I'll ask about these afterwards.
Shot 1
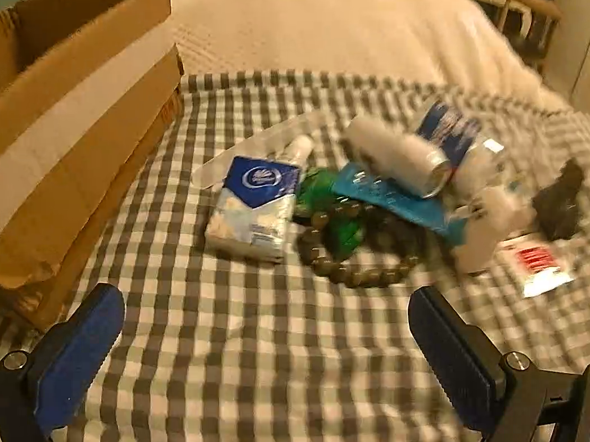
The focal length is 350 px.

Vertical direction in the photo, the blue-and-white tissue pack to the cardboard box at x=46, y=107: up.
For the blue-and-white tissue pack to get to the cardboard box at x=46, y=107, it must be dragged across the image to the left.
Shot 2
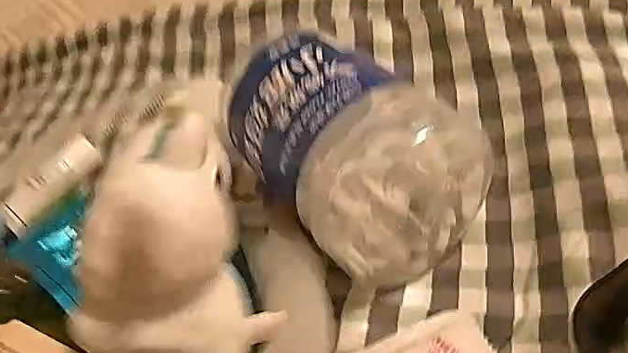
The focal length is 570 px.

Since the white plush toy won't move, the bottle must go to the left in the image to meet it.
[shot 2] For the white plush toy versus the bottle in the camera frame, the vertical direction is down.
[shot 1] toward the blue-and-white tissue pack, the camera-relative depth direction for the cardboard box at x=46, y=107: farther
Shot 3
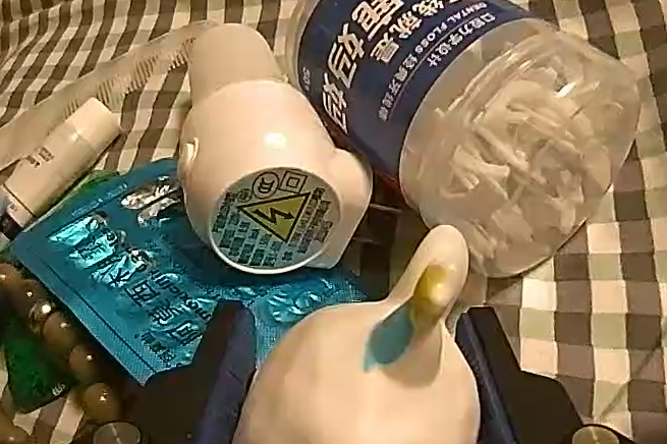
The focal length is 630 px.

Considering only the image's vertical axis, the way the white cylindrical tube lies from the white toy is up.
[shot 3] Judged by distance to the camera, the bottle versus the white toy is farther.
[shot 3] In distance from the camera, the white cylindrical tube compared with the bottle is farther.
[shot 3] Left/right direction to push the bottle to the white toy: left.
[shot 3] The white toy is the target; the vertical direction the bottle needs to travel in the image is down.
